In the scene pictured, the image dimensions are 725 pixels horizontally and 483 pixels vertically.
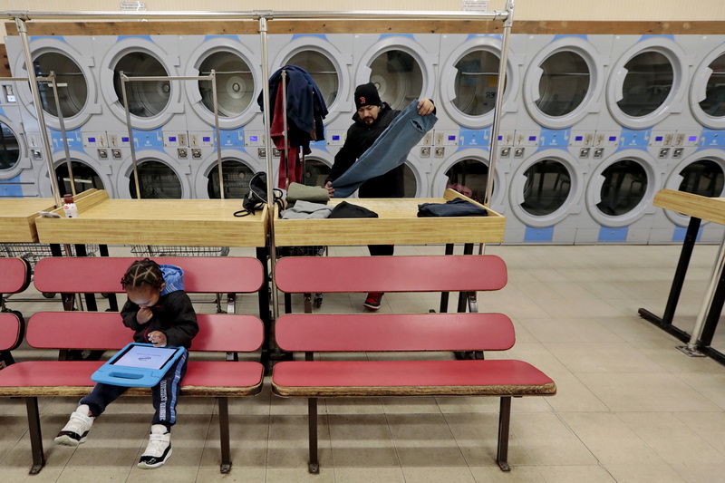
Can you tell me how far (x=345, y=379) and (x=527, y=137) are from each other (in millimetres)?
3579

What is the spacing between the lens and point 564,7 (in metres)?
4.38

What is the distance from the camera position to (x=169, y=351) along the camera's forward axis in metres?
1.64

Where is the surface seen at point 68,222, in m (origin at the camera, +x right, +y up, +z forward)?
(-1.43, 0.09, 1.97)

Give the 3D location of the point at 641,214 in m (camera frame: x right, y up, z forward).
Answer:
(3.15, 0.31, 4.59)

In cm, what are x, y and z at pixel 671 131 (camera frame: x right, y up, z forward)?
(328, 116, 432)

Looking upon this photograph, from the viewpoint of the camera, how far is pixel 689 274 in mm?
3908

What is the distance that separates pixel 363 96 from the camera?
2611 millimetres

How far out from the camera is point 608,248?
4621mm

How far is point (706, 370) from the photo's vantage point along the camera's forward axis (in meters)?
2.43

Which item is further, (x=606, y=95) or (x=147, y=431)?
(x=606, y=95)

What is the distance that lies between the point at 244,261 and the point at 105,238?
0.70 metres

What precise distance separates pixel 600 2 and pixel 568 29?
0.83 m

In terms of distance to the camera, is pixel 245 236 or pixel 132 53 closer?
pixel 245 236

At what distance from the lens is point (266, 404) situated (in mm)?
2072

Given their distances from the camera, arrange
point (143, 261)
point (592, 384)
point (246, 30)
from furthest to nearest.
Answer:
point (246, 30), point (592, 384), point (143, 261)

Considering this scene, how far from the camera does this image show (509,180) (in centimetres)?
441

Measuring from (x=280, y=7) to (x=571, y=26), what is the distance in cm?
293

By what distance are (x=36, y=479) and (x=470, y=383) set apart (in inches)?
69.4

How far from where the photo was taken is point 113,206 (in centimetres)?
235

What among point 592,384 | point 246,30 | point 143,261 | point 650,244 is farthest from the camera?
point 650,244

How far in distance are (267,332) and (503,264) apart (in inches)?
56.9

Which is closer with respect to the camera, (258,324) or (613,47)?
(258,324)
